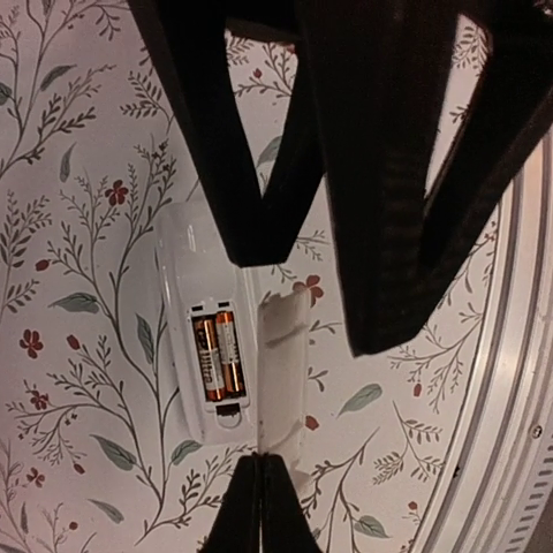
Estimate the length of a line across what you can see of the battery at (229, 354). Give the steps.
Real span: about 4.5 cm
Edge pixels: (223, 311), (236, 395)
Span in the image = sqrt((236 - 223)^2 + (395 - 311)^2) = 85 px
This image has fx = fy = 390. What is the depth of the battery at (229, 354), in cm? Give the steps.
Depth = focal length * real span / span in the image = 390 * 4.5 / 85 = 20.6 cm
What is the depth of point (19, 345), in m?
0.207
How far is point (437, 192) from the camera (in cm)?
6.2
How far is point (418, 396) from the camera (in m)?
0.225
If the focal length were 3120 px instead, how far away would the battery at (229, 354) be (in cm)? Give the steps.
Depth = focal length * real span / span in the image = 3120 * 4.5 / 85 = 165.2 cm
